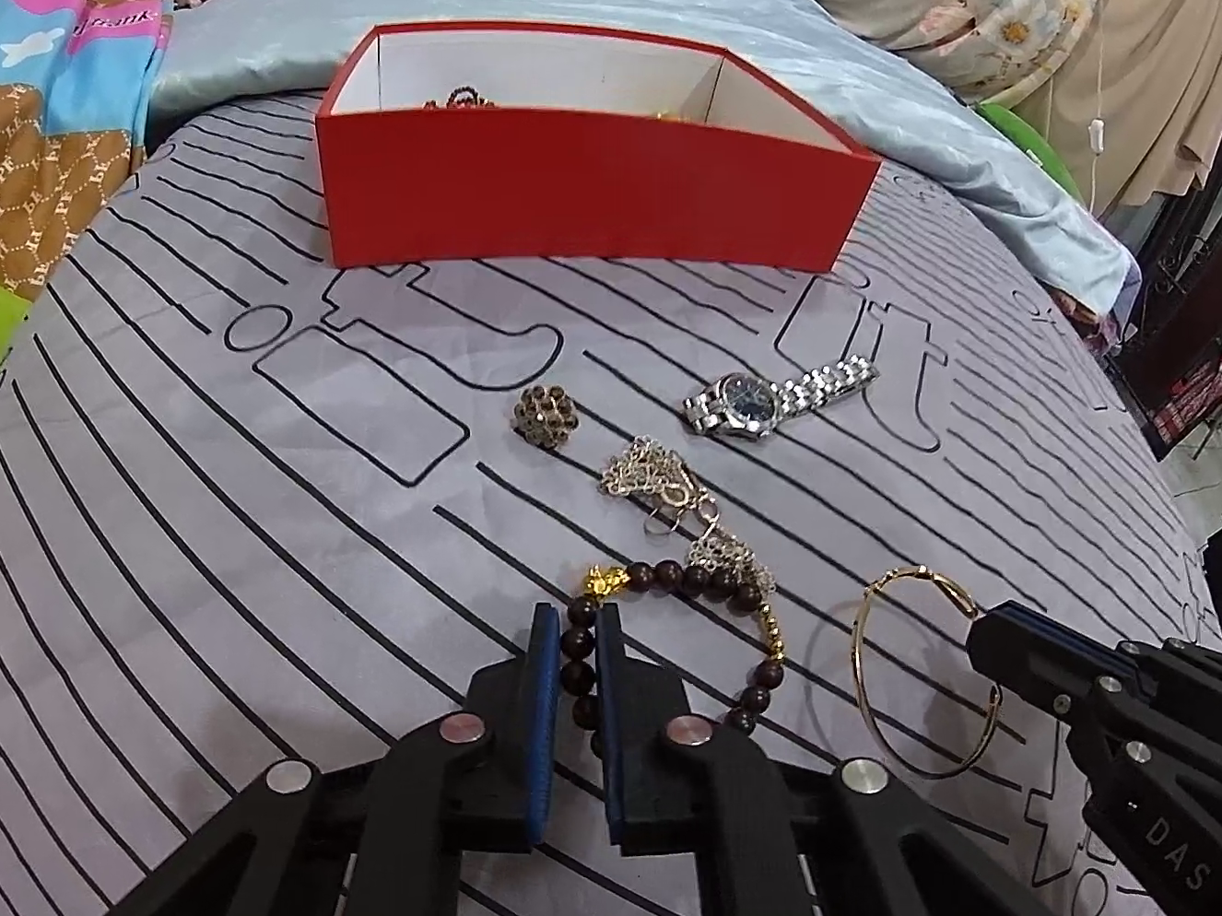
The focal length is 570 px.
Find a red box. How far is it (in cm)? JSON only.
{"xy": [584, 185], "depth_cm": 18.9}
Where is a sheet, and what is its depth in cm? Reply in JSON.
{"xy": [880, 666], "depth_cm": 14.1}
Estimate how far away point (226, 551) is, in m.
0.131
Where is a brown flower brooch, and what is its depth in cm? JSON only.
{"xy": [546, 416], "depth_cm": 16.1}
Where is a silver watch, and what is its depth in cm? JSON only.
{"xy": [758, 402], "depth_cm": 18.1}
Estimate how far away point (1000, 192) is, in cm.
40.5
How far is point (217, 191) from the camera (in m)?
0.226
